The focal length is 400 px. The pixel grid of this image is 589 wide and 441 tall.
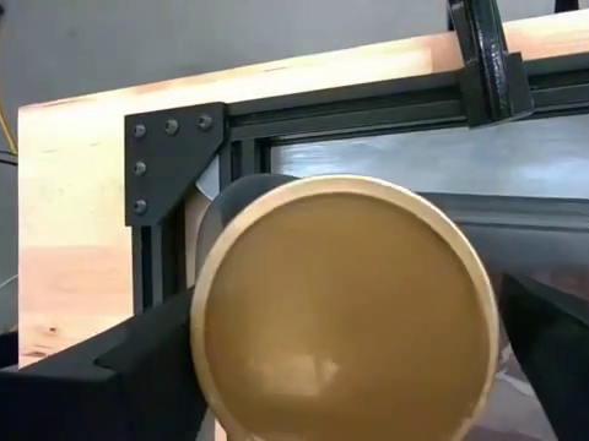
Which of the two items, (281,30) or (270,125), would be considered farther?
(281,30)

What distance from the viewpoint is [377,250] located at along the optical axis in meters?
0.080

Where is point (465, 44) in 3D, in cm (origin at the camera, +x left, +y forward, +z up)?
(-6.8, 15.1, 7.0)

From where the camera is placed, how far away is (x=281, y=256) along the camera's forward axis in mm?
83

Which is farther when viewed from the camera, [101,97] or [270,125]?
[101,97]

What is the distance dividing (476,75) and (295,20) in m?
1.184

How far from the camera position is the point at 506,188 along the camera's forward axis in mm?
168

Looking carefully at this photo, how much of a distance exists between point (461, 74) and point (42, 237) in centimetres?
27.2

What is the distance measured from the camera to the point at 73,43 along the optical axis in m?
1.559

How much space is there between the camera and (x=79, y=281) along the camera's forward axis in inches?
10.35

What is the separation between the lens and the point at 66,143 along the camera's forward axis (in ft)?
0.886

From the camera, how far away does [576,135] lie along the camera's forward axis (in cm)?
15.9

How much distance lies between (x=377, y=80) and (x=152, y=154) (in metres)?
0.121

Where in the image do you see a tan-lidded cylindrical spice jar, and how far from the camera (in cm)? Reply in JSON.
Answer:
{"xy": [345, 305], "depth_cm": 8.3}

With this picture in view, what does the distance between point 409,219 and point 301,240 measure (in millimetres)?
22

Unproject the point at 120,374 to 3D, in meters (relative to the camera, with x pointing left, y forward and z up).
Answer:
(0.025, 0.060, -0.023)

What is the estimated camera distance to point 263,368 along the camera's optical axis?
8.5cm

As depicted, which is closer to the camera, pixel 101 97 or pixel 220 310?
pixel 220 310
